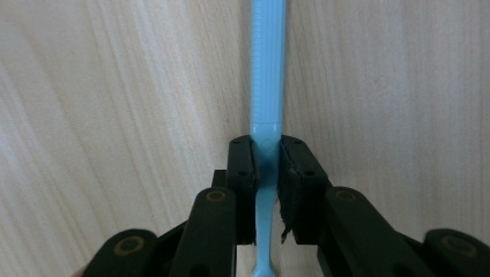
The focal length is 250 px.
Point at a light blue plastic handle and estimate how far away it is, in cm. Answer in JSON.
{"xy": [268, 75], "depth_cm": 8.4}
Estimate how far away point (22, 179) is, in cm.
11.6
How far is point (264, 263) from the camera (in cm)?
11.2
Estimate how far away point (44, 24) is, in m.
0.100
